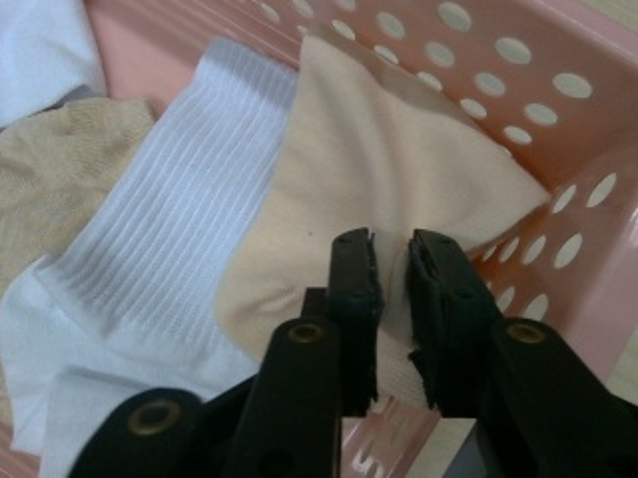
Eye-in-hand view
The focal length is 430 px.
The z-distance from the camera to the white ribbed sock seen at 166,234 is 0.148 m.
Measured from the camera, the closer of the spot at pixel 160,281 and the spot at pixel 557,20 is the spot at pixel 557,20.
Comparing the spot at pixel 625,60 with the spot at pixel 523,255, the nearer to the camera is the spot at pixel 625,60.
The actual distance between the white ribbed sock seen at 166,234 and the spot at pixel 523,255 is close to 0.110 m.
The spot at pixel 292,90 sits 0.156 m from the camera.
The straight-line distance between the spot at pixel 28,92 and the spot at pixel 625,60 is 0.184 m.
